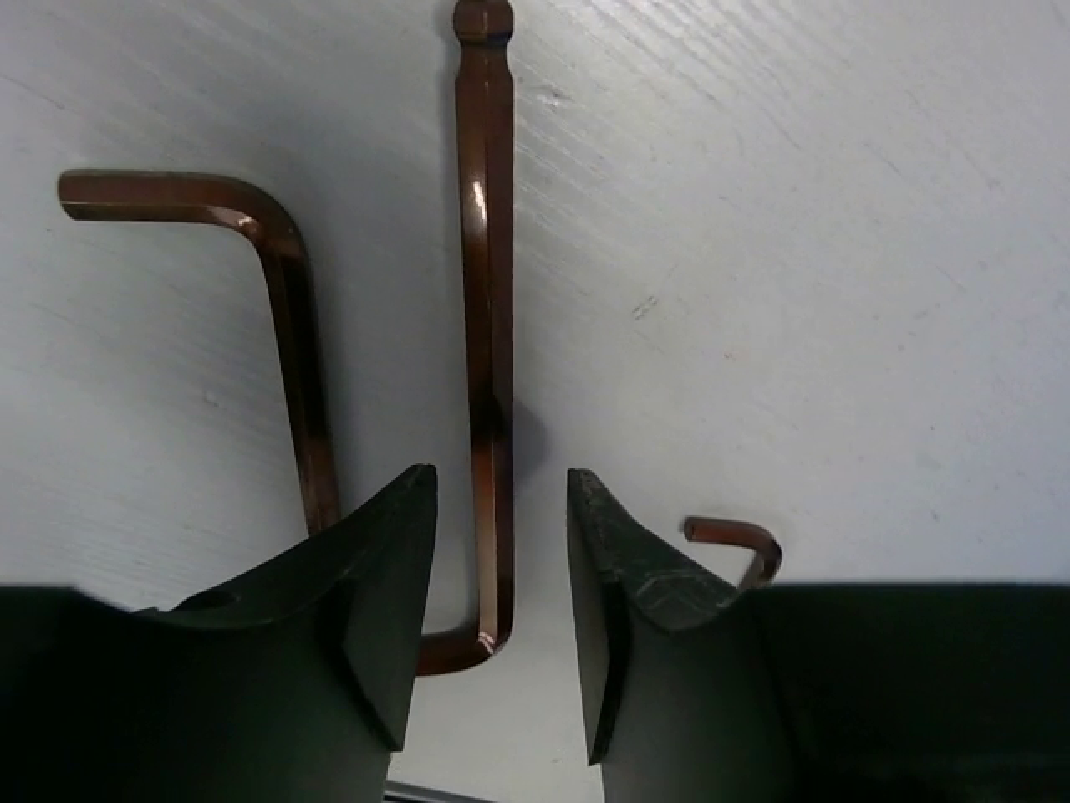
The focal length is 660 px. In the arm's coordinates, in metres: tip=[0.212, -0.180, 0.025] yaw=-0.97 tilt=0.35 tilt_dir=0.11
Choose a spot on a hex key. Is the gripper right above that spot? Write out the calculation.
Hex key: pixel (231, 204)
Going straight down, the gripper lands at: (493, 457)
Offset right in the picture ≈ -0.046 m
Offset up in the picture ≈ 0.062 m
Picture right, in the arm's axes = (cos(yaw), sin(yaw)) = (cos(-0.97), sin(-0.97)) = (0.565, -0.825)
Picture up, in the arm's axes = (-sin(yaw), cos(yaw)) = (0.825, 0.565)
Move = offset right · picture right + offset up · picture up = -0.046 · (0.565, -0.825) + 0.062 · (0.825, 0.565) = (0.025, 0.073) m
Target = tip + move = (0.212, -0.180) + (0.025, 0.073) = (0.237, -0.107) m
Distance to move = √(0.025² + 0.073²) = 0.077 m
Lined up (within 0.02 m)? 0.077 ≥ 0.02, so no
